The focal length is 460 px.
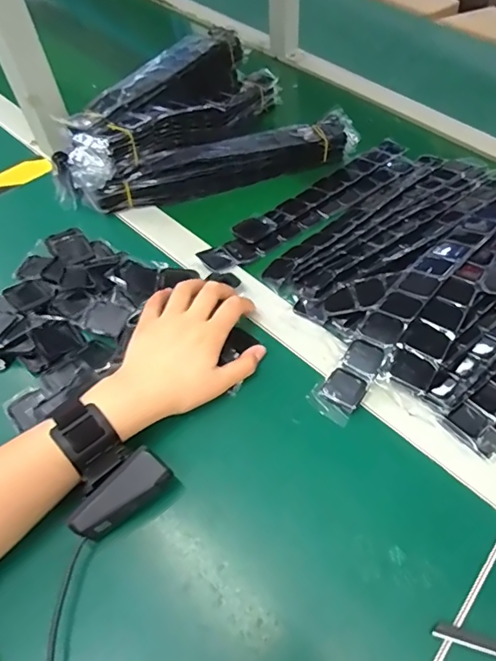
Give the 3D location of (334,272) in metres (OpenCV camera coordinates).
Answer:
(0.095, -0.064, 0.487)

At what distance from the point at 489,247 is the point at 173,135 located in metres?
0.398

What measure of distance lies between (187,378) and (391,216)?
12.48 inches

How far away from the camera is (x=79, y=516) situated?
35.8 centimetres

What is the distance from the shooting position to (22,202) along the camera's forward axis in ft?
1.967

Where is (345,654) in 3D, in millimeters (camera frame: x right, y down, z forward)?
(68, 218, 326)

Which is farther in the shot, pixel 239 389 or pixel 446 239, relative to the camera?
pixel 446 239

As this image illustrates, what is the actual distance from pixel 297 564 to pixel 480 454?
0.175m

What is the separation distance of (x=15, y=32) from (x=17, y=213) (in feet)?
0.653

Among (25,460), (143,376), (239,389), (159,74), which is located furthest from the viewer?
(159,74)

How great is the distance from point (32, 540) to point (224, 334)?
0.667 ft

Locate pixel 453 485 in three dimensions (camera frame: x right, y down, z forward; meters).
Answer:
(0.173, 0.128, 0.376)

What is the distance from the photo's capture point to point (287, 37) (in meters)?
0.779

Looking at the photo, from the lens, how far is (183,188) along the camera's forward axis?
1.889 ft

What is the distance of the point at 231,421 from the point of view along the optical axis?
0.422 meters

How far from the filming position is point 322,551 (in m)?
0.360

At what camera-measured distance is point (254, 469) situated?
0.401 m

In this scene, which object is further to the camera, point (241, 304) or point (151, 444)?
point (241, 304)

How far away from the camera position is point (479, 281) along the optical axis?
0.443 m

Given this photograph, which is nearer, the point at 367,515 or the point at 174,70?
the point at 367,515

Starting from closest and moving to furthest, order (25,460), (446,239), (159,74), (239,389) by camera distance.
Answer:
1. (25,460)
2. (239,389)
3. (446,239)
4. (159,74)

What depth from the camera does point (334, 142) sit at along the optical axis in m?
0.611

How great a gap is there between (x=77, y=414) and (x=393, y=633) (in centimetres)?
27.2
